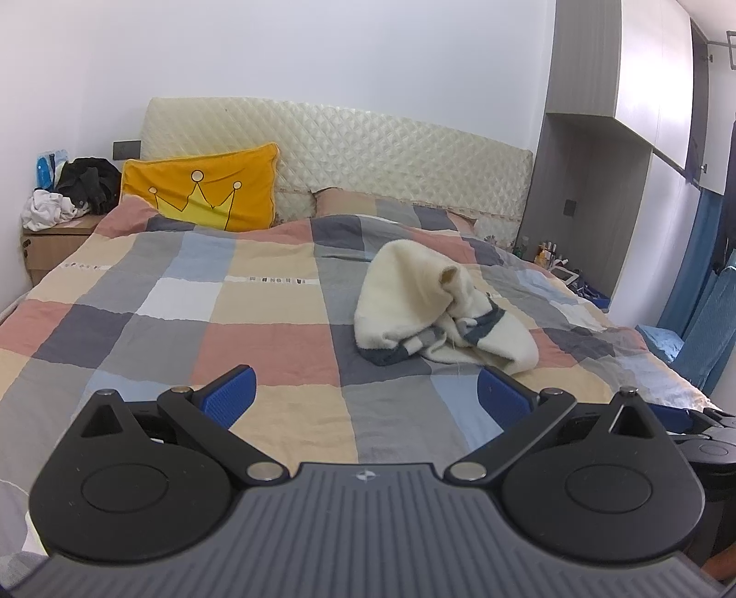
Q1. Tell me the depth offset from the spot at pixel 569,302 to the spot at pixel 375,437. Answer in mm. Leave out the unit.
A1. -591

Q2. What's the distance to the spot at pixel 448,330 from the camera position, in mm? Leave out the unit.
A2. 662

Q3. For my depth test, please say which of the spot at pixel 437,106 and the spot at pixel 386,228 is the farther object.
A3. spot at pixel 437,106

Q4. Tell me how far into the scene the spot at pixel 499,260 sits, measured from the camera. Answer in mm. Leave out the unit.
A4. 1236

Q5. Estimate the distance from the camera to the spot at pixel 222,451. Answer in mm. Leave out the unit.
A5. 63

